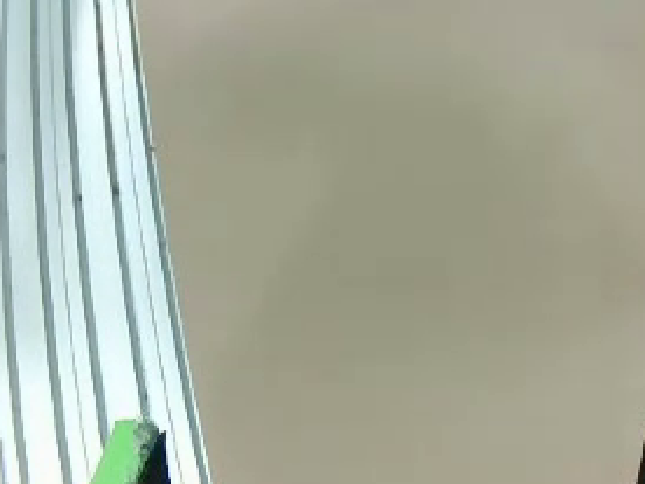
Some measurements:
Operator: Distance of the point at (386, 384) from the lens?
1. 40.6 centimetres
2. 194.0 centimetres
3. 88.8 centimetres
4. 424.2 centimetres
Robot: 1
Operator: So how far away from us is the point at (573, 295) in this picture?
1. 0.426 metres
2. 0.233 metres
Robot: 1
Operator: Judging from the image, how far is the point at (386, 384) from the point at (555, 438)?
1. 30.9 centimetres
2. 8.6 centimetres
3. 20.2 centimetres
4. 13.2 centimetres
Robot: 2
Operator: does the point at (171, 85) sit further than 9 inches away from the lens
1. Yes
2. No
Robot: 1
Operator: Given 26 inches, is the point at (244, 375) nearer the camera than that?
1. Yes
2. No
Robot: 1
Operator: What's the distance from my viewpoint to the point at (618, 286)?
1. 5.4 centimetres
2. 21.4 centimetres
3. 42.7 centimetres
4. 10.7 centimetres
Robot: 3
